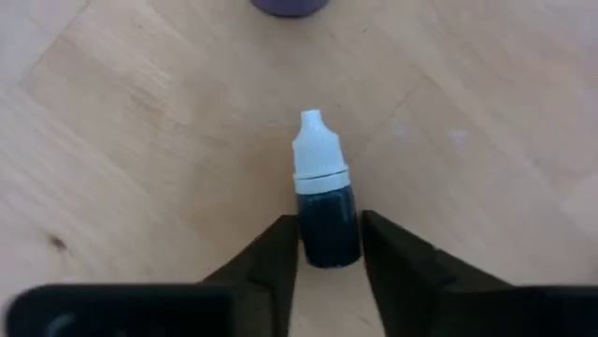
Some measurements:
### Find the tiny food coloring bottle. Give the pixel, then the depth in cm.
(325, 191), 9.3 cm

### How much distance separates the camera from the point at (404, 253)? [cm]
7.1 cm

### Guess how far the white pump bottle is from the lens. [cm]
I can't find the white pump bottle in this picture.

